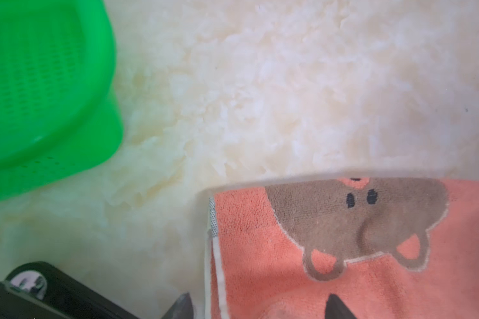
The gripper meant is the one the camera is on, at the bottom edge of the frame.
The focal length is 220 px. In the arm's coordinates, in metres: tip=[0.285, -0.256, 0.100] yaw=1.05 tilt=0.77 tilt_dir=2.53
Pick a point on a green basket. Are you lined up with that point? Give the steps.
Green basket: pixel (39, 121)
Going straight down, the gripper lands at: (247, 286)
Error right in the image ~ -0.108 m
Error up in the image ~ 0.081 m
Image right, in the arm's axes = (cos(yaw), sin(yaw)) = (cos(1.05), sin(1.05)) = (0.498, 0.867)
Image up, in the arm's axes = (-sin(yaw), cos(yaw)) = (-0.867, 0.498)
Move = error right * image right + error up * image up = -0.108 * (0.498, 0.867) + 0.081 * (-0.867, 0.498) = (-0.124, -0.053) m
New position = tip + move = (0.285, -0.256) + (-0.124, -0.053) = (0.161, -0.309) m
Distance to move = sqrt((-0.124)**2 + (-0.053)**2) = 0.135 m
Lined up (within 0.02 m)? 0.135 >= 0.02, so no
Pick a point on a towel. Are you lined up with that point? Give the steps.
Towel: pixel (405, 245)
Going straight down, the gripper lands at: (247, 286)
Error right in the image ~ 0.132 m
Error up in the image ~ 0.026 m
Image right, in the arm's axes = (cos(yaw), sin(yaw)) = (cos(1.05), sin(1.05)) = (0.498, 0.867)
Image up, in the arm's axes = (-sin(yaw), cos(yaw)) = (-0.867, 0.498)
Move = error right * image right + error up * image up = 0.132 * (0.498, 0.867) + 0.026 * (-0.867, 0.498) = (0.043, 0.127) m
New position = tip + move = (0.285, -0.256) + (0.043, 0.127) = (0.328, -0.129) m
Distance to move = sqrt(0.043**2 + 0.127**2) = 0.134 m
Lined up (within 0.02 m)? 0.134 >= 0.02, so no
